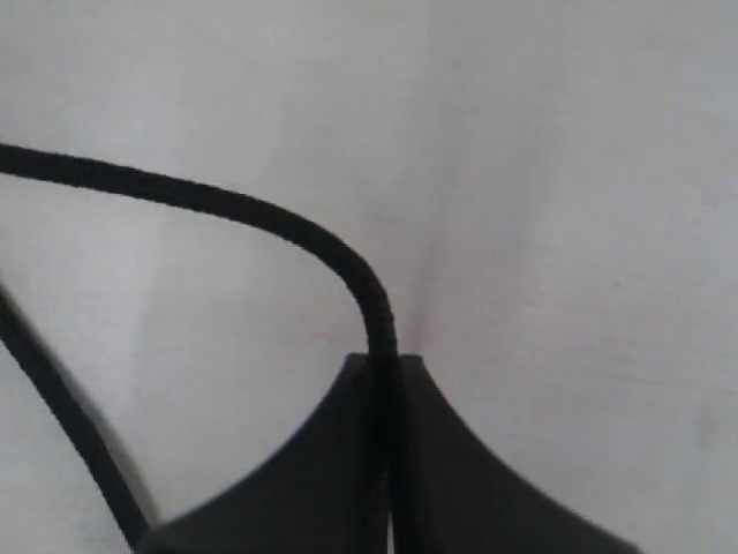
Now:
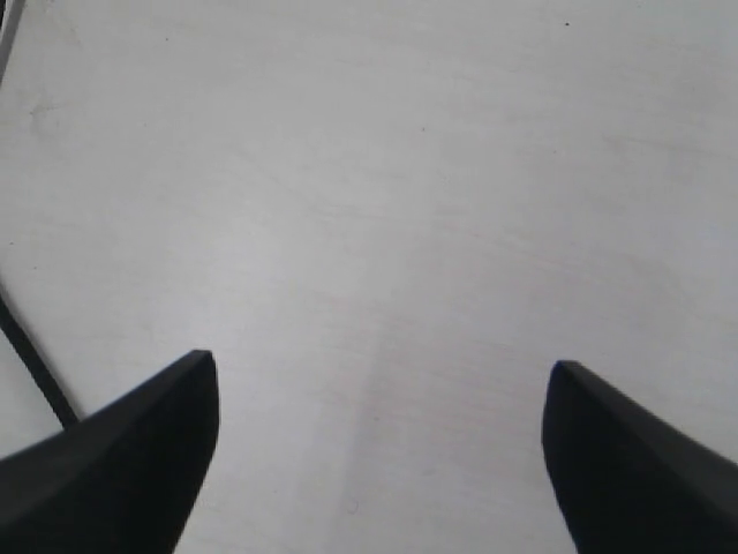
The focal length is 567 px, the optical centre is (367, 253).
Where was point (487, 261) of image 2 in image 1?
[543, 135]
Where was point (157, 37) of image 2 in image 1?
out of view
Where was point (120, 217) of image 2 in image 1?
out of view
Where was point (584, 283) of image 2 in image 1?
[666, 157]
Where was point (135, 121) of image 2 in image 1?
out of view
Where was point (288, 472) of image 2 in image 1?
hidden
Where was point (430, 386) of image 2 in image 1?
[473, 314]
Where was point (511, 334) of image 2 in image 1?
[574, 235]
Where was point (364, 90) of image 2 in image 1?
out of view
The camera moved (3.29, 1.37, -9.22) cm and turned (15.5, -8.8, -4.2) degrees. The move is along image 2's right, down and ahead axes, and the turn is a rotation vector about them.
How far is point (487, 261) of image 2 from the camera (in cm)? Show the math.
In image 1: (543, 135)
Lens distortion: small
Without the rotation = (543, 135) rotated by (-15.5, 8.8, 4.2) degrees = (644, 305)
Parallax in x = 644 - 487 = 157 px
Pixels from centre = 644 - 367 = 277 px
Depth = (focal length × move right - pixels from centre × move ahead) / parallax = (567 × 3.29 - 277 × (-9.22)) / 157 = (1865.43 - (-2553.94)) / 157 = 4419.37 / 157 = 28.1 cm
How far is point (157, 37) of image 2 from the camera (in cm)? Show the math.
In image 1: out of view, so can't triangulate
Estimated depth ≈ 30.0 cm
